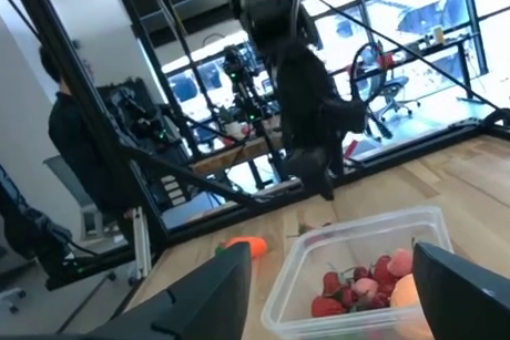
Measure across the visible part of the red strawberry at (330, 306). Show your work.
Actual span ~ 3.0 cm
Edges: (312, 306), (342, 306)
Apparent span = 342 - 312 = 30 px
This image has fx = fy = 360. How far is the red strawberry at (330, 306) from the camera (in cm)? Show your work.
Distance = focal length * actual span / apparent span = 360 * 3.0 / 30 = 36.0 cm
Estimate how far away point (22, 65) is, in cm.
305.8
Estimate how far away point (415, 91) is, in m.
4.092
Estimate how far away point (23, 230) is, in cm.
70.7
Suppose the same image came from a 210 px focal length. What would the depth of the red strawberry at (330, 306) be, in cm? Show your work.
Distance = focal length * actual span / apparent span = 210 * 3.0 / 30 = 21.0 cm
